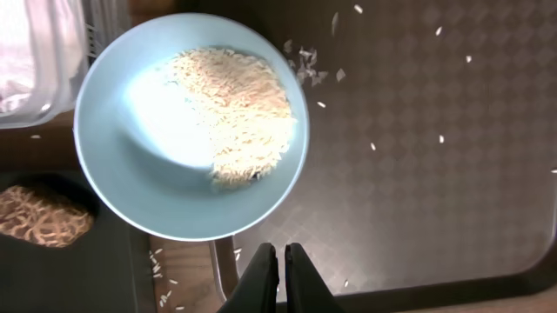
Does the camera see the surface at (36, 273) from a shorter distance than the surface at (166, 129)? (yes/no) no
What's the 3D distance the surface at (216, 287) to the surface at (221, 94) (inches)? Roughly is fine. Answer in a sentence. My estimate is 6 inches.
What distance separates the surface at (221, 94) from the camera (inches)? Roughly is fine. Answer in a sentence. The camera is 7 inches from the surface at (221, 94).
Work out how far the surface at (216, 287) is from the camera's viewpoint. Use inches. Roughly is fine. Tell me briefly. Estimated at 9 inches.
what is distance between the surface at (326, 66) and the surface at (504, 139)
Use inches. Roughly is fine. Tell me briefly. About 6 inches, straight-line.
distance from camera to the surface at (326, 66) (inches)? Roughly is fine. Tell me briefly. Close to 8 inches.
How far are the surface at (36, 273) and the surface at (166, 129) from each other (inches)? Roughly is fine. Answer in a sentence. That's roughly 7 inches.
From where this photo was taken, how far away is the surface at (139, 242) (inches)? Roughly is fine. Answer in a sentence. Its depth is about 9 inches.
